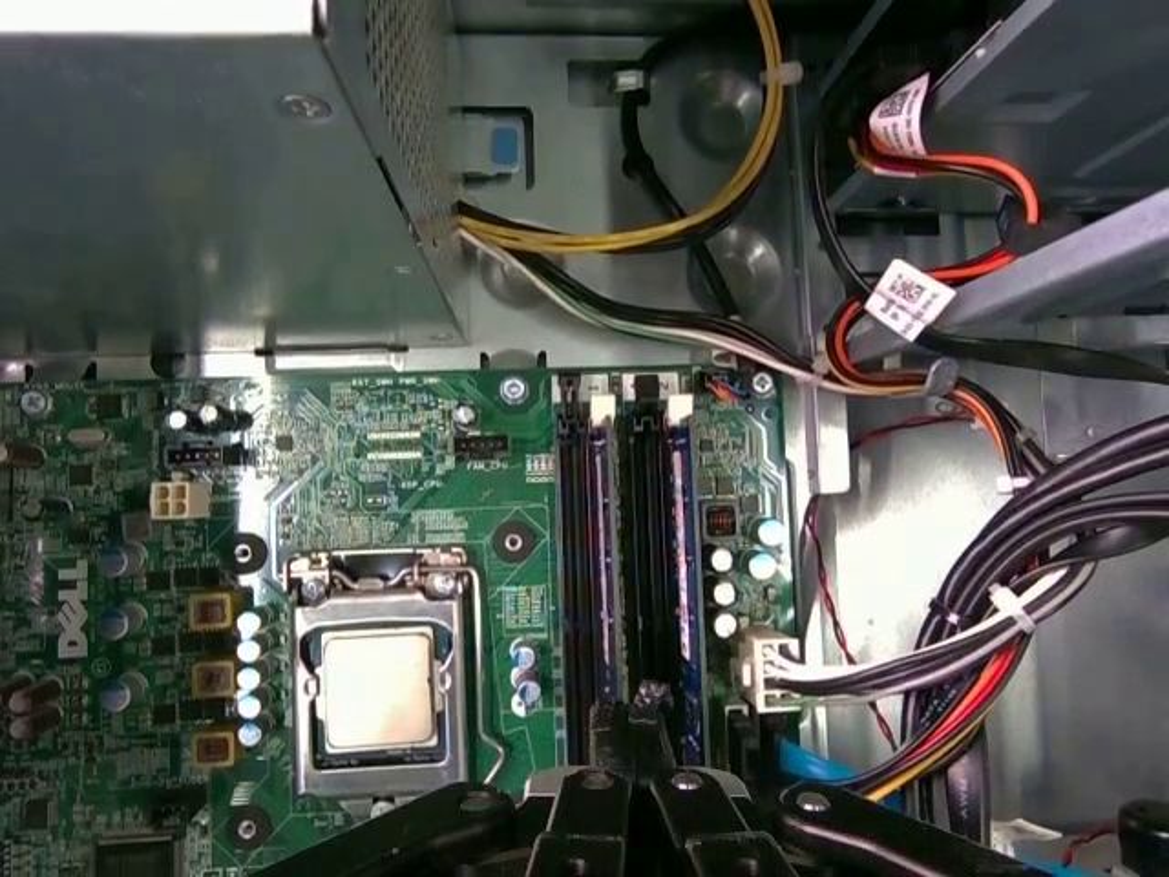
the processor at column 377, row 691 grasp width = 1.2 in
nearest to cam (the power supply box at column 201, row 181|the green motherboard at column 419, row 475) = the power supply box
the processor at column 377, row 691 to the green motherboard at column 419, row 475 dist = 2.4 in
